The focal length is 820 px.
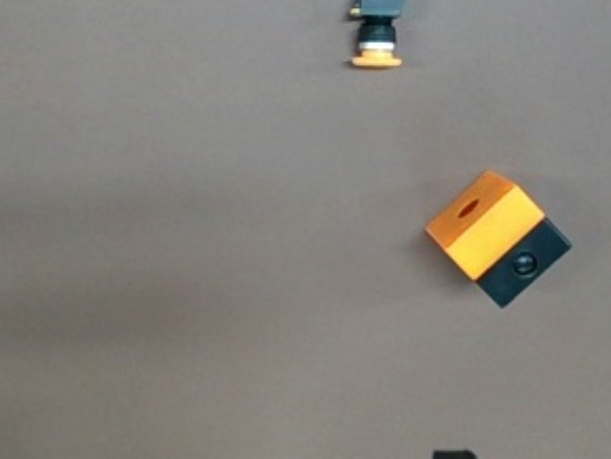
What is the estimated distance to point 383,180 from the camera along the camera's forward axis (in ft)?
2.22

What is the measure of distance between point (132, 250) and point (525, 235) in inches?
12.26

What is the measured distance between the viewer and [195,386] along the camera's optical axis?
70.7 cm

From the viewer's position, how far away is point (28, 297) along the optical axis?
67.8 cm

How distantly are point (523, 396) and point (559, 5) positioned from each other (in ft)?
1.08

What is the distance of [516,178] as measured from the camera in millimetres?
684

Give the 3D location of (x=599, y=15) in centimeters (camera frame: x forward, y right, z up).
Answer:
(65.7, 23.3, 17.1)

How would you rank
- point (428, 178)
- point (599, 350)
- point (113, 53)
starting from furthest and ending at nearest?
point (599, 350)
point (428, 178)
point (113, 53)

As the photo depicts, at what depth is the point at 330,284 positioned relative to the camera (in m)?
0.69

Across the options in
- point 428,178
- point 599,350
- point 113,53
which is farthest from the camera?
point 599,350

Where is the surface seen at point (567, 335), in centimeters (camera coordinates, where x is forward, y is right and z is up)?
(71.9, 22.1, -8.9)

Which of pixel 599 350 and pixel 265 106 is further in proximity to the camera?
pixel 599 350

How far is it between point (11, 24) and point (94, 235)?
183 millimetres

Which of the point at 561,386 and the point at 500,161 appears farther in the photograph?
the point at 561,386

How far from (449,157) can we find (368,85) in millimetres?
89

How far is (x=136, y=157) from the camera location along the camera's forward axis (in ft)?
2.16

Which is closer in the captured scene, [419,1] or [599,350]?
[419,1]

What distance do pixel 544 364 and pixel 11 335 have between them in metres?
0.46

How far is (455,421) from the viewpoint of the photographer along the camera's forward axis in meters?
0.73

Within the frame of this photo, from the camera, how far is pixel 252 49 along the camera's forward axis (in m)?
0.64

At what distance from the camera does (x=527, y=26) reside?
655 millimetres

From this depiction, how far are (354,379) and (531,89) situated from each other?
0.28 meters

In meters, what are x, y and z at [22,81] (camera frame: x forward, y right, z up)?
(0.638, -0.228, 0.119)
